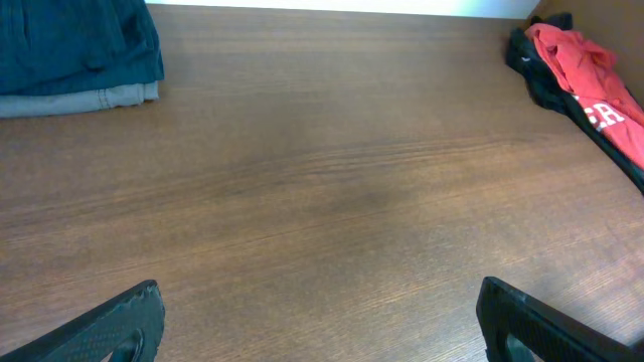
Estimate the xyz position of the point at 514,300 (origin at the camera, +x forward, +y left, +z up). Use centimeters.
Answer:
(7.8, -4.6, -2.9)

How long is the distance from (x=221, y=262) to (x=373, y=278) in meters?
0.16

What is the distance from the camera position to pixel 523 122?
620mm

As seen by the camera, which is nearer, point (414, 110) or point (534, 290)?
point (534, 290)

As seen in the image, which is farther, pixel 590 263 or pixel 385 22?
pixel 385 22

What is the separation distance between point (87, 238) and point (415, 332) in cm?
34.2

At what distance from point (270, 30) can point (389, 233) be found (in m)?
0.44

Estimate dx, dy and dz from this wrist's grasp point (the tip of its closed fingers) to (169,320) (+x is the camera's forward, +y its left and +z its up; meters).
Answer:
(0.198, 0.137, -0.092)

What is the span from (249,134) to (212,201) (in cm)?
11.5

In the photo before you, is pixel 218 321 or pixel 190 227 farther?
pixel 190 227

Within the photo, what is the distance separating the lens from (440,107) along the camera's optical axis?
58.5cm

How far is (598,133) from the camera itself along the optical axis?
635 millimetres

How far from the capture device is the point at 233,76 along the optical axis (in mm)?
503

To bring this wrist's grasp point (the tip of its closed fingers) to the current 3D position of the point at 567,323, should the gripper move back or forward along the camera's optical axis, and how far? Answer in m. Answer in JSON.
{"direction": "back", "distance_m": 0.030}

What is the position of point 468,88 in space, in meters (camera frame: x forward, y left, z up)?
(0.642, -0.288, 0.183)

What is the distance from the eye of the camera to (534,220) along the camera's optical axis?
0.47 m

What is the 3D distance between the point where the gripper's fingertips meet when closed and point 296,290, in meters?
0.25

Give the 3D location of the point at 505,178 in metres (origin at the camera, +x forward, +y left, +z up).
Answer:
(0.511, -0.288, 0.005)

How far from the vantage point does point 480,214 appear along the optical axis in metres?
0.45

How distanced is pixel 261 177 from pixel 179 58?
250mm

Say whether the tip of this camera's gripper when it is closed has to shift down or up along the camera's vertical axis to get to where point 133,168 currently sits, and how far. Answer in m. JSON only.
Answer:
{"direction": "up", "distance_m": 0.049}

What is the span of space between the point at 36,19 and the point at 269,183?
0.33m

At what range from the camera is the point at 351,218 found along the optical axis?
1.317ft

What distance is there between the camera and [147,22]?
0.45 metres

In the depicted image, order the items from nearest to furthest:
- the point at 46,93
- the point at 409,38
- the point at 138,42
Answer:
the point at 46,93, the point at 138,42, the point at 409,38

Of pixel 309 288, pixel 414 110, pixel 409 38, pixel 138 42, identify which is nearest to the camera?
pixel 309 288

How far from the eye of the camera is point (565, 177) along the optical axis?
1.798ft
